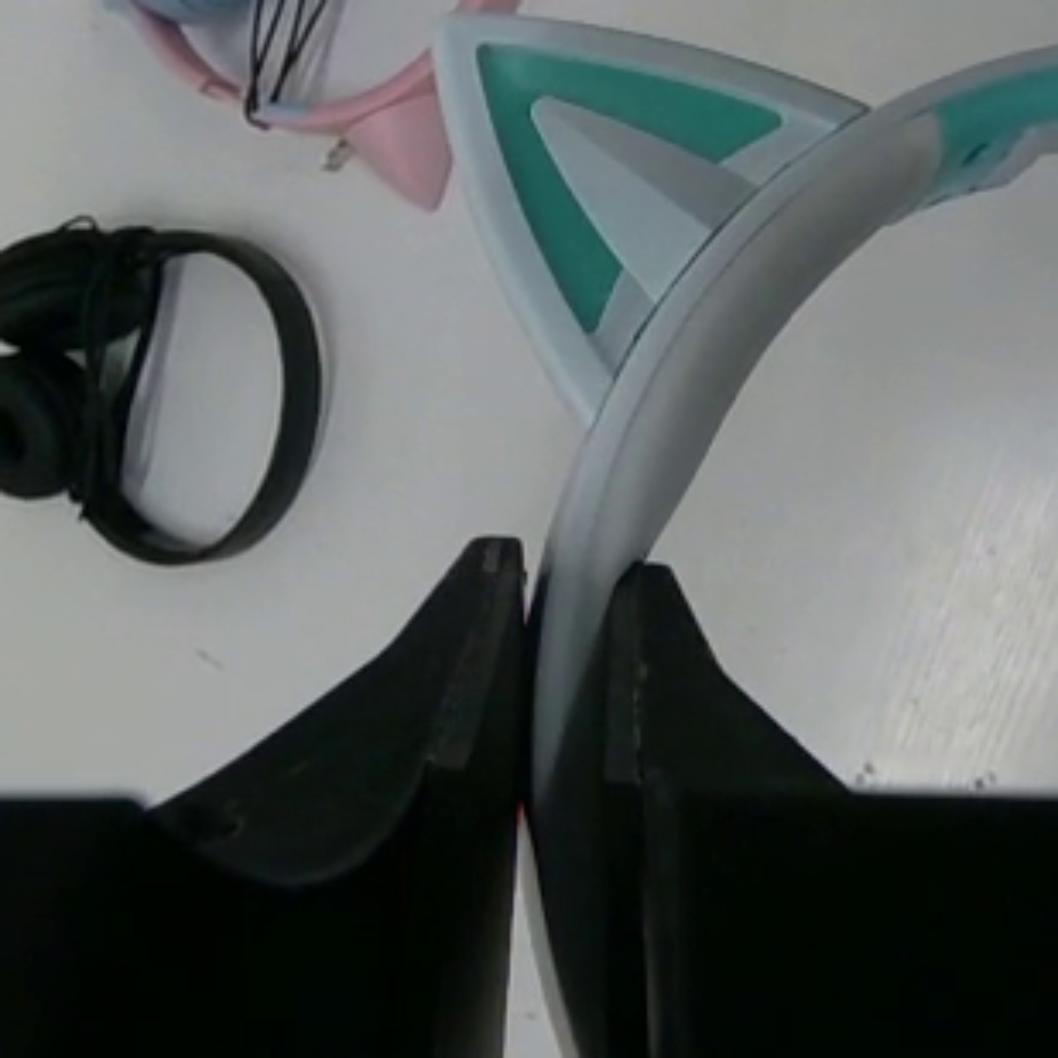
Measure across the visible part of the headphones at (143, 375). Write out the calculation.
Physical size ≈ 14.3 cm
Edge pixels: (116, 544), (168, 230)
Size in pixels = √((168 − 116)² + (544 − 230)²) = 318 px
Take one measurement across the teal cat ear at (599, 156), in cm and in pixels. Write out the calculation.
Physical size ≈ 4.0 cm
Edge pixels: (446, 21), (701, 245)
Size in pixels = √((701 − 446)² + (245 − 21)²) = 339 px
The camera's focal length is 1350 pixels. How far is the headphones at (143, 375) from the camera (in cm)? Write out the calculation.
Depth = focal length × physical size ÷ size in pixels = 1350 × 14.3 ÷ 318 = 60.7 cm
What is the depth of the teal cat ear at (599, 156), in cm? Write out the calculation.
Depth = focal length × physical size ÷ size in pixels = 1350 × 4.0 ÷ 339 = 15.9 cm
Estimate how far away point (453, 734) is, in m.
0.094
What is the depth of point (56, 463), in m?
0.598
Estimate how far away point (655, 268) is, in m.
0.153
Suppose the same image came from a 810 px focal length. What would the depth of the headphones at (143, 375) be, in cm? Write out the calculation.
Depth = focal length × physical size ÷ size in pixels = 810 × 14.3 ÷ 318 = 36.4 cm
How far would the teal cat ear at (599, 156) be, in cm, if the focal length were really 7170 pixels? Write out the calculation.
Depth = focal length × physical size ÷ size in pixels = 7170 × 4.0 ÷ 339 = 84.6 cm
